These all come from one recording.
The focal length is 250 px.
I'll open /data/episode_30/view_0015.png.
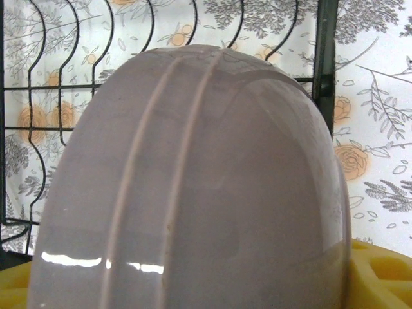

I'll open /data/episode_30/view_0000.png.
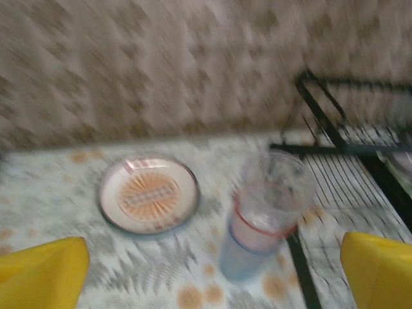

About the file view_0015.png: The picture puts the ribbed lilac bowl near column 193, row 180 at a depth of 2.2 in.
